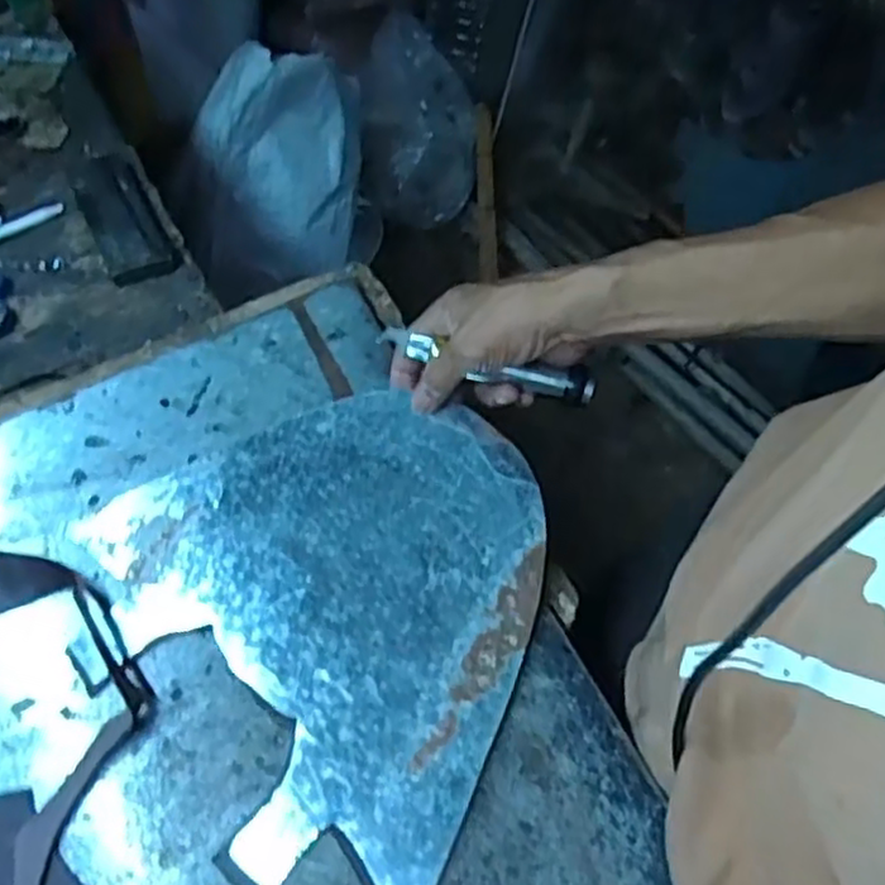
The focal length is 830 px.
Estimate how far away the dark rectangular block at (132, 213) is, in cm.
71.0
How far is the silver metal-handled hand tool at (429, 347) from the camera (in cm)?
53.3
